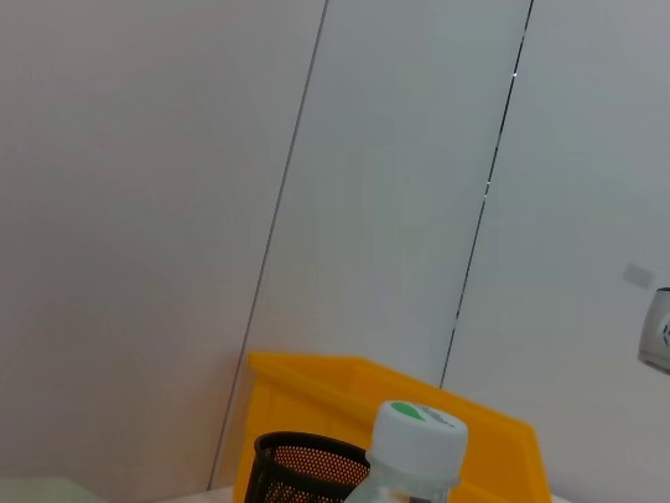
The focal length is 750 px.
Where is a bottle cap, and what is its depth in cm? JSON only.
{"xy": [416, 436], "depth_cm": 24.5}
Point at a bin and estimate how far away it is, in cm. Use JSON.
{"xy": [362, 385], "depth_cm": 68.7}
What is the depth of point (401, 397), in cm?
65.9
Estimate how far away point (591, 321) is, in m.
0.90
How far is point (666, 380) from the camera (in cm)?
84.8
